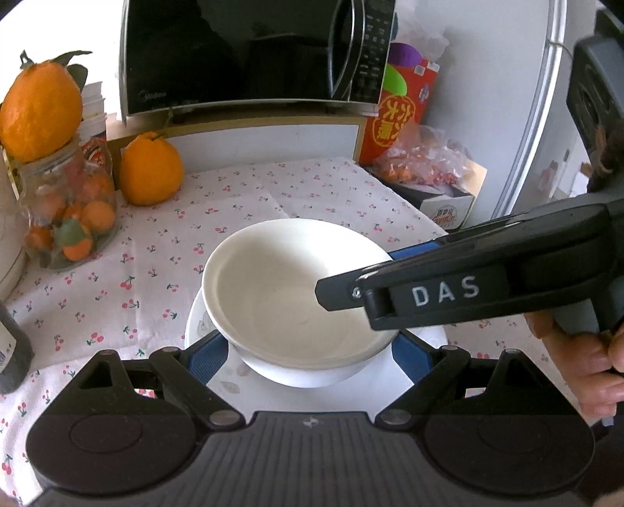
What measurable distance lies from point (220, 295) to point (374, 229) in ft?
0.903

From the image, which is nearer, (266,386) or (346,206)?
(266,386)

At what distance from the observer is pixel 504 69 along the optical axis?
54.0cm

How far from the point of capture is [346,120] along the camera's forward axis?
0.556 meters

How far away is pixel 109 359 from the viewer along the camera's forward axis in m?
0.079

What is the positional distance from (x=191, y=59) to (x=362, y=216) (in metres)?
0.343

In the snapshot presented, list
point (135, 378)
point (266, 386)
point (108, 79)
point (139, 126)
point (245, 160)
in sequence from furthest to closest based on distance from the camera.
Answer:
point (245, 160)
point (139, 126)
point (108, 79)
point (266, 386)
point (135, 378)

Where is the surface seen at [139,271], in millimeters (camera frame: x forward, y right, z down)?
(263, -175, 7)

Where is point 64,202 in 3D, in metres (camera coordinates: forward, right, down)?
(0.227, -0.267, -0.068)

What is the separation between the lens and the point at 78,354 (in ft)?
0.592

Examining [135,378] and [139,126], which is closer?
[135,378]

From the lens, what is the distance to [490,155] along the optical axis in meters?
0.695

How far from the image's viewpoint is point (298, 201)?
0.413 meters

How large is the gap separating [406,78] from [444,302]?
80.3 centimetres

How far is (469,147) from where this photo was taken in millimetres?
746

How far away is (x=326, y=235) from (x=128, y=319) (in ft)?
0.612

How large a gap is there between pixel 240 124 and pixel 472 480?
1.749 ft

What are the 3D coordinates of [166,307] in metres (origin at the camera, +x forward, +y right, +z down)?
(0.237, -0.128, 0.038)

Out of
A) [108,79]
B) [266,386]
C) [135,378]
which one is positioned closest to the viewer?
[135,378]

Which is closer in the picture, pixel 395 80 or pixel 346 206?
pixel 346 206

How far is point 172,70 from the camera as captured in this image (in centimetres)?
30.6

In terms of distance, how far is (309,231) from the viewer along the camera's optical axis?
20.1 cm

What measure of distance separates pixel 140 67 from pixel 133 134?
0.411ft
